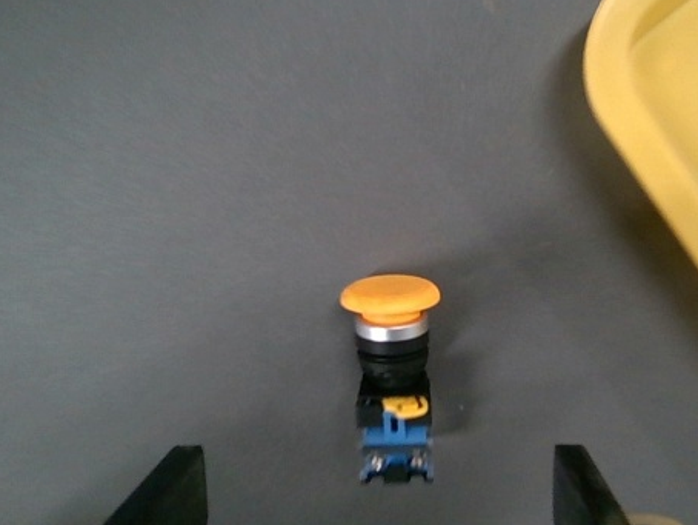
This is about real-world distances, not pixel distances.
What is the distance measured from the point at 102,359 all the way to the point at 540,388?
0.632 ft

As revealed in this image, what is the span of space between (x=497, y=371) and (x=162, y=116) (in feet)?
0.574

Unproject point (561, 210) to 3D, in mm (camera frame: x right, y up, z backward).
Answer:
(87, 21, -236)

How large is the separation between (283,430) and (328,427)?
2.0 centimetres

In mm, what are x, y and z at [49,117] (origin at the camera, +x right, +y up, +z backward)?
(-119, 58, -249)

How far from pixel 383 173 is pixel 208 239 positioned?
0.078m

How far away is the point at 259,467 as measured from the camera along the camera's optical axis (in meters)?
0.277

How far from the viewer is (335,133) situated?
0.239 meters

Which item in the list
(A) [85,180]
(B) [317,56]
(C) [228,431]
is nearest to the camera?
(B) [317,56]

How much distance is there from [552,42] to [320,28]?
0.090 meters

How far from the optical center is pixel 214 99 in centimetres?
24.0

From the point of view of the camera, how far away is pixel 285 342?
10.29 inches

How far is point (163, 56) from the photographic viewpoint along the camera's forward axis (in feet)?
0.783

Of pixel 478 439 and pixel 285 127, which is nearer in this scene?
pixel 285 127

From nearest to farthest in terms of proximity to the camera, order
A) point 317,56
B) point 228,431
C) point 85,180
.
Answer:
1. point 317,56
2. point 85,180
3. point 228,431

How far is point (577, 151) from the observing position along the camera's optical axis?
0.230m

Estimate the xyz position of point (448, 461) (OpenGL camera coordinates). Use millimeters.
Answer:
(45, -90, -268)

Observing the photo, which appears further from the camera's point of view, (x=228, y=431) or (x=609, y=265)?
(x=228, y=431)

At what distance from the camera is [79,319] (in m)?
0.268

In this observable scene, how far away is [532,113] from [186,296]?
0.532 feet

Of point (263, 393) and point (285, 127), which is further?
point (263, 393)

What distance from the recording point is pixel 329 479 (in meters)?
0.275

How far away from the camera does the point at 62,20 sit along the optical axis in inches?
9.43
